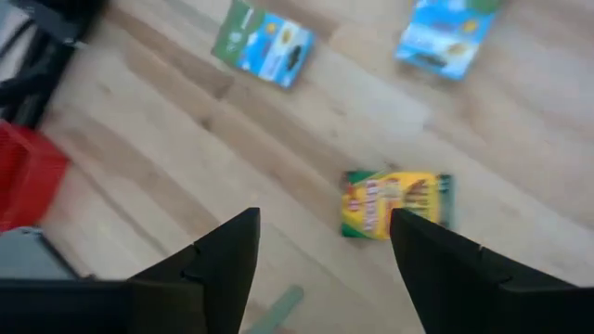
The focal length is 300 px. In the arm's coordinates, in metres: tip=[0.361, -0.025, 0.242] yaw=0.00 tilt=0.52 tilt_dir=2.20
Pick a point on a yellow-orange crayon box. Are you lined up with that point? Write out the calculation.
Yellow-orange crayon box: pixel (378, 191)
Going straight down, the gripper lands at: (374, 196)
Offset right in the image: about 0.004 m
Offset up in the image: about 0.005 m
Image right, in the arm's axes = (cos(yaw), sin(yaw)) = (cos(0.00), sin(0.00)) = (1.000, 0.000)
Image up, in the arm's axes = (-sin(yaw), cos(yaw)) = (0.000, 1.000)
Move = offset right * image right + offset up * image up = 0.004 * (1.000, 0.000) + 0.005 * (0.000, 1.000) = (0.004, 0.005) m
New position = tip + move = (0.361, -0.025) + (0.004, 0.005) = (0.365, -0.020) m
Distance to move = sqrt(0.004^2 + 0.005^2) = 0.006 m
Lined up (within 0.02 m)? 0.006 < 0.02, so yes
